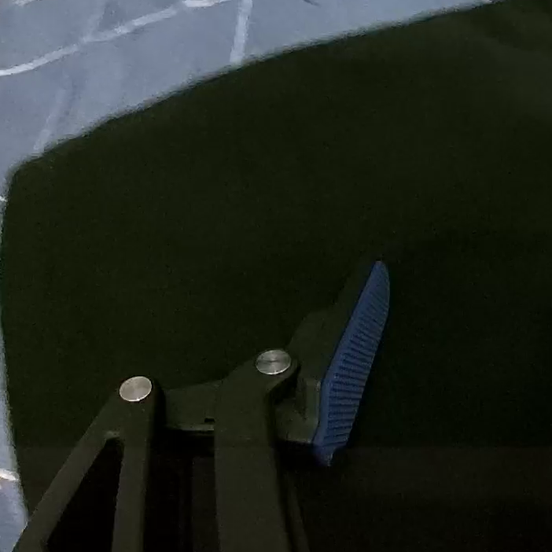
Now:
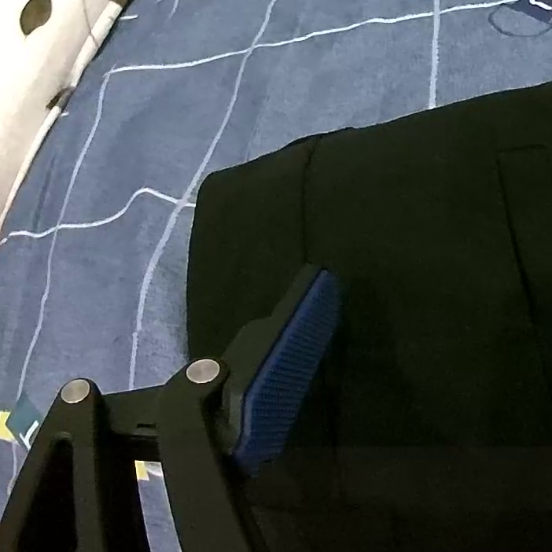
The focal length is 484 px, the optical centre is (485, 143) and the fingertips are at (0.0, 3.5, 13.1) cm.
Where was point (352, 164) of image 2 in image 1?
[139, 138]
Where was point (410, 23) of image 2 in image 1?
[223, 3]
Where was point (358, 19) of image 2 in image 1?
[176, 3]
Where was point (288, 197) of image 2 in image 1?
[84, 179]
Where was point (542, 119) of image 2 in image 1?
[317, 75]
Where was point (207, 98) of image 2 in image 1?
[38, 97]
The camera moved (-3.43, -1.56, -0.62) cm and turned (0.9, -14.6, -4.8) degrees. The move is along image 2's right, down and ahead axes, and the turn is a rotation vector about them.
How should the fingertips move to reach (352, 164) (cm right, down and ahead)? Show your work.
In image 1: (139, 138)
Lens distortion: too large to triangulate
Estimated depth ≈ 16.2 cm
Right of the camera = (x - centre x) * depth / focal length = (352 - 485) * 16.2 / 484 = -4.5 cm
Down from the camera = (y - centre y) * depth / focal length = (164 - 143) * 16.2 / 484 = 0.7 cm
Offset = (right, down, depth) - fingertips = (-4.5, 0.7, 16.2) - (0.0, 3.5, 13.1) = (-4.5, -2.8, 3.1) cm
Is that point where the fingertips would close? no
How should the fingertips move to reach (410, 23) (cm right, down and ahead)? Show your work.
In image 1: (223, 3)
Lens distortion: too large to triangulate
Estimated depth ≈ 27.7 cm
Right of the camera ≈ -4.5 cm
Down from the camera ≈ -7.0 cm
Offset = (right, down, depth) - fingertips = (-4.5, -7.0, 27.7) - (0.0, 3.5, 13.1) = (-4.5, -10.5, 14.6) cm
Is that point where the fingertips would close? no
